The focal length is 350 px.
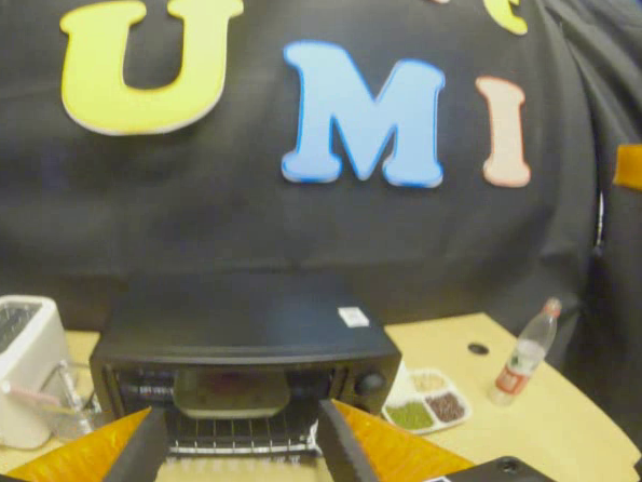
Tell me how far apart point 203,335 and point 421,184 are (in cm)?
56.5

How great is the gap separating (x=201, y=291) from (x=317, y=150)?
352mm

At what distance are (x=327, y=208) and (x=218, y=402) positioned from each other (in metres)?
0.435

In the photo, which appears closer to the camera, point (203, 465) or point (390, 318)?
point (203, 465)

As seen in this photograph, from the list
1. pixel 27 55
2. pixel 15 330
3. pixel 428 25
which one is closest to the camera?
pixel 15 330

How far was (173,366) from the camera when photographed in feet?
0.966

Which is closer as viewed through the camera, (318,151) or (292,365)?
(292,365)

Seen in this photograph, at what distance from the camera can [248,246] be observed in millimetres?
629

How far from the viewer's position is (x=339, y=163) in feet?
2.094

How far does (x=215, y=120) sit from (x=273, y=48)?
0.191 m

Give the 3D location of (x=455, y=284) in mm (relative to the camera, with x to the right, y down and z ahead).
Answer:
(352, 119, 835)

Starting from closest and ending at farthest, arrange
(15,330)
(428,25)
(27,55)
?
1. (15,330)
2. (27,55)
3. (428,25)

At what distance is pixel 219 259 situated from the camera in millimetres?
617

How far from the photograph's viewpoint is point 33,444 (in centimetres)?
26.3

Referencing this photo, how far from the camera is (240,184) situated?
1.920ft

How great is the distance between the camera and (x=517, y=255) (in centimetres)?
88.9

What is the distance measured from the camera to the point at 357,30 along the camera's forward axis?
564 mm

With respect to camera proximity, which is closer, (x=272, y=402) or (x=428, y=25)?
(x=272, y=402)

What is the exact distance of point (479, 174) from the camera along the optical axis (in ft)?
2.488

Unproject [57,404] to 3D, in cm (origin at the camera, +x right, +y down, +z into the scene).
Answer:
(-30.6, 23.1, 28.3)

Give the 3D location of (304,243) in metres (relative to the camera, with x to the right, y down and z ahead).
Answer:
(-0.031, 0.006, 0.666)

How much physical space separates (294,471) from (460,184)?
0.707 metres

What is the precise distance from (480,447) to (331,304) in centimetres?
36.3
